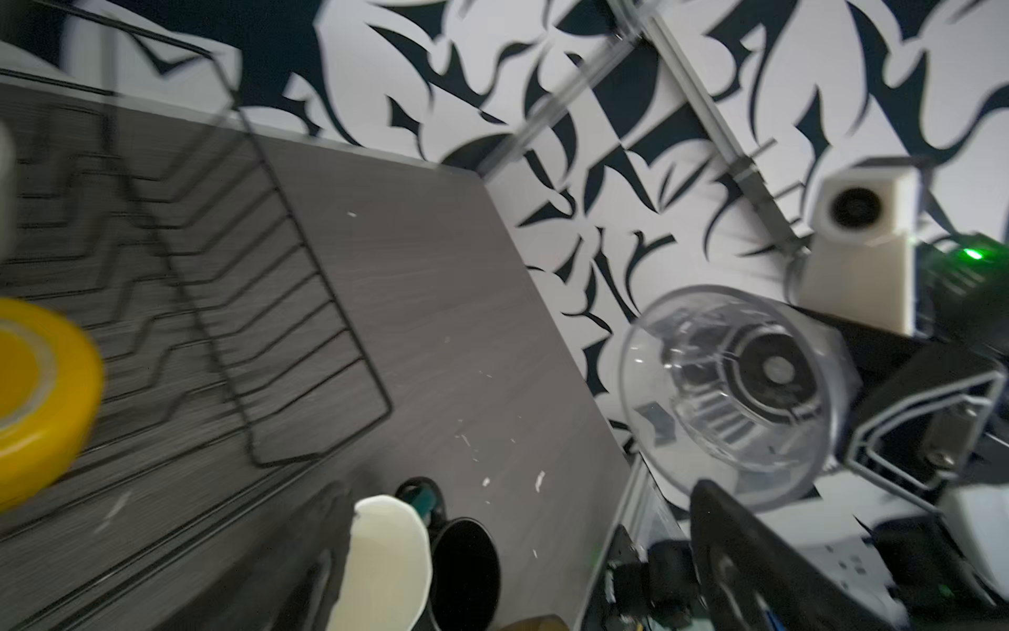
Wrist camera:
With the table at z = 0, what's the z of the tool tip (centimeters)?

Around 30.1 centimeters

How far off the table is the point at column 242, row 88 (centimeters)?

Around 2.0 centimeters

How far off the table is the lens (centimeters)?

Around 37.2 centimeters

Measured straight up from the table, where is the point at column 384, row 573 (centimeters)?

Around 9.3 centimeters

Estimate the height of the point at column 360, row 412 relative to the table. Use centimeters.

Around 0.0 centimeters

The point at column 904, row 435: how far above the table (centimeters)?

Around 39.3 centimeters

